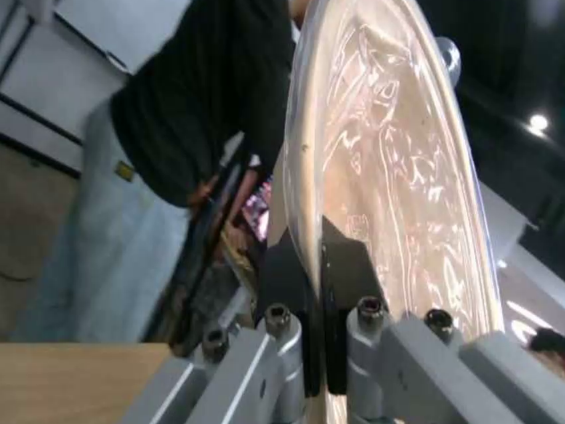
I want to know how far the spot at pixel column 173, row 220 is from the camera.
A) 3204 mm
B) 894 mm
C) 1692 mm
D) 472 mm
B
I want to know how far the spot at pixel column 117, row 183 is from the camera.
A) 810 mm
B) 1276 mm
A
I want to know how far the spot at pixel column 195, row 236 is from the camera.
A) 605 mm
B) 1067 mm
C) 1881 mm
B
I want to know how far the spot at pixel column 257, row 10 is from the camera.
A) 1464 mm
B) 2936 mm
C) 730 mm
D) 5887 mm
C
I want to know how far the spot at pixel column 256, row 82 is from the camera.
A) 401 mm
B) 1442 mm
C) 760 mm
C
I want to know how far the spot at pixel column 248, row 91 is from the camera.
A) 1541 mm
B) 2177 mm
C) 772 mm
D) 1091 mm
C
